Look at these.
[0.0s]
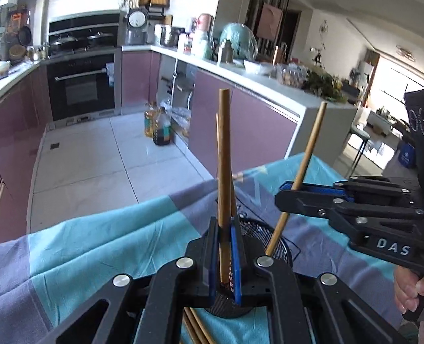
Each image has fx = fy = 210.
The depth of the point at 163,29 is 5.4 feet.
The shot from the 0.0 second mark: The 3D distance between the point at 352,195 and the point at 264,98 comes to 2.5 feet.
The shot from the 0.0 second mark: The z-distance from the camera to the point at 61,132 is 5.7 feet.
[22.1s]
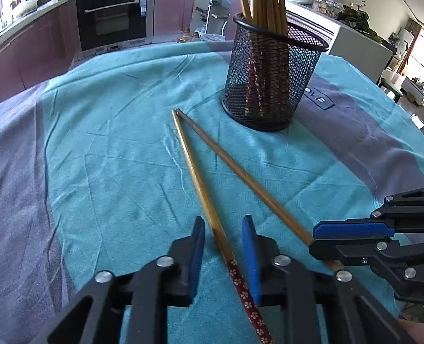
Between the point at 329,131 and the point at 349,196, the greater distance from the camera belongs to the point at 329,131.
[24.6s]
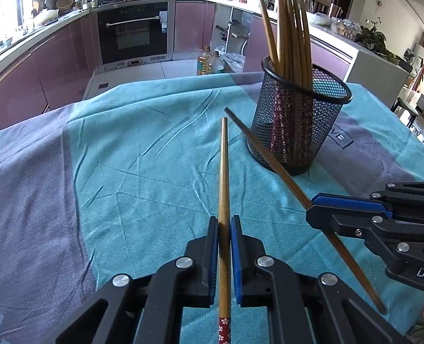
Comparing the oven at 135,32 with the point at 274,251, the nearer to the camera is the point at 274,251.
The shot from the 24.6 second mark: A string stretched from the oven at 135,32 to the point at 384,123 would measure 7.5 feet.
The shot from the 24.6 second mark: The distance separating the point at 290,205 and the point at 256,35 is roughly 4.3 feet.
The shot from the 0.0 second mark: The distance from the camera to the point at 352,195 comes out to 0.5 feet.
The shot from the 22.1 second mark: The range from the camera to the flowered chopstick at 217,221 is 0.4 feet.
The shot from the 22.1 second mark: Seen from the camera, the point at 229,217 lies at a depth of 0.5 feet.
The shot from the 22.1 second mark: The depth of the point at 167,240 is 0.4 feet.
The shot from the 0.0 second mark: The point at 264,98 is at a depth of 2.7 feet.
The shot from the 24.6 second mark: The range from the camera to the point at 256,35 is 3.6 feet.
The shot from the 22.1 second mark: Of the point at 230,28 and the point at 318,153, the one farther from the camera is the point at 230,28.
